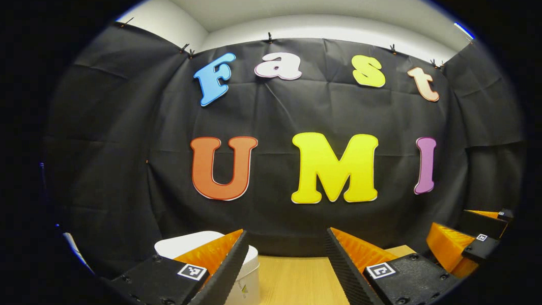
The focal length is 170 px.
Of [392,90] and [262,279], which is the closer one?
[262,279]

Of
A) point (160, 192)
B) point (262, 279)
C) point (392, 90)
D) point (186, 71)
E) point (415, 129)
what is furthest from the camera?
point (186, 71)

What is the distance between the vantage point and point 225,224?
1.921 feet

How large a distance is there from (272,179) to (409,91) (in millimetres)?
815

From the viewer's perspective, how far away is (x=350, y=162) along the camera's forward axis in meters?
0.546

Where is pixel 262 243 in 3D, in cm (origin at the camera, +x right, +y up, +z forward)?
(-4.4, -41.2, 56.3)

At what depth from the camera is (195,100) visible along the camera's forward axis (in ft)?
2.403

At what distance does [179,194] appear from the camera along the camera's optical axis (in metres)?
0.631

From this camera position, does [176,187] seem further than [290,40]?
No

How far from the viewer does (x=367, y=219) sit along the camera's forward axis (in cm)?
50.6

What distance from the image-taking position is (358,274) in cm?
5.5

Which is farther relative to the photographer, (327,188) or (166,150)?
(166,150)

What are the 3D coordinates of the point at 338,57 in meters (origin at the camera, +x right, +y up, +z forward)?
(0.319, 0.555, 0.640)

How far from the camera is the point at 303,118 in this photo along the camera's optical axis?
0.609 m

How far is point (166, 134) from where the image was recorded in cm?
68.5

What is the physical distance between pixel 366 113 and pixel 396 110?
0.167m

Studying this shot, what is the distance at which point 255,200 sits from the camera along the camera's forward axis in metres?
0.582

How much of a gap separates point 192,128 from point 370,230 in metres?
0.937

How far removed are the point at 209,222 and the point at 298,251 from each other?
15.82 inches

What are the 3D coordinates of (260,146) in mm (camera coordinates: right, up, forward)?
(-41, 24, 615)

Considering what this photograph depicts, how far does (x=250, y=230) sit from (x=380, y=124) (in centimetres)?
72.7

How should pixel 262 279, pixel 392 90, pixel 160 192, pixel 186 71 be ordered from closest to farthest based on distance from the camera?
1. pixel 262 279
2. pixel 392 90
3. pixel 160 192
4. pixel 186 71

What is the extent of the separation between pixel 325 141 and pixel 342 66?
460 mm
